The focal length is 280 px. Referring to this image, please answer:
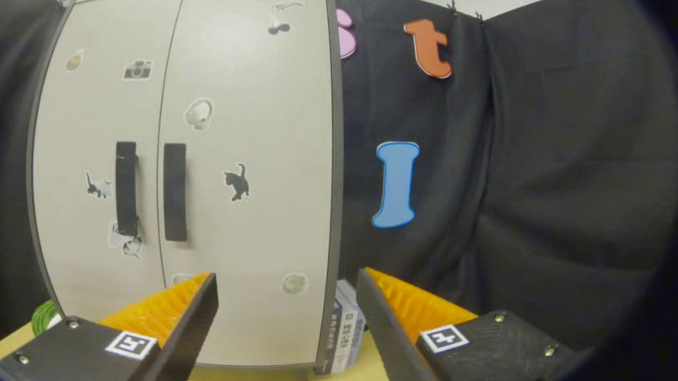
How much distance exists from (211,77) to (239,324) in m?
0.447

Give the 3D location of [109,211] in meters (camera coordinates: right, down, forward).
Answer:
(-0.338, 0.049, 0.295)

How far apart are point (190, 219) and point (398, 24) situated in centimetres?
87.5

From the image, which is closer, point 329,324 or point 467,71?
point 329,324

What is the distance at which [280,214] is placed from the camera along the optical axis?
373mm

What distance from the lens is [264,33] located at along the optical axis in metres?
0.329

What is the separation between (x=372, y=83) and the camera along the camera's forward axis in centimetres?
74.6

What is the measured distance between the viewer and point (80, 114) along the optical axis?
257 millimetres

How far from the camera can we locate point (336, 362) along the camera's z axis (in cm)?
51.7

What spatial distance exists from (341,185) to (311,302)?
0.221 meters

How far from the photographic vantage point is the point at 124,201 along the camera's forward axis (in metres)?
0.276

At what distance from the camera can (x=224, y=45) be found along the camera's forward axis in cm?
31.5

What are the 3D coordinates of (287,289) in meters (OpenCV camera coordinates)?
(-0.074, 0.179, 0.393)

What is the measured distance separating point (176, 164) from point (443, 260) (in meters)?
0.966

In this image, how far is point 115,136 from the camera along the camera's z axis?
283mm

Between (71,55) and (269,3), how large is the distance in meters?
0.381

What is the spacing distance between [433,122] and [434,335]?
0.826 m

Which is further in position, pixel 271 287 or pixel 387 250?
pixel 387 250

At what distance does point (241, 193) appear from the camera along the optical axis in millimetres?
353

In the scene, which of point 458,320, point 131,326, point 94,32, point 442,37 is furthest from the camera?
point 442,37

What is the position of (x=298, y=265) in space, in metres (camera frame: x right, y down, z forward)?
(-0.057, 0.131, 0.391)

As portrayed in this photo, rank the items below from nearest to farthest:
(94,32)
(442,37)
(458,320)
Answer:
(458,320)
(94,32)
(442,37)

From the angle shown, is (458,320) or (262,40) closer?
(458,320)
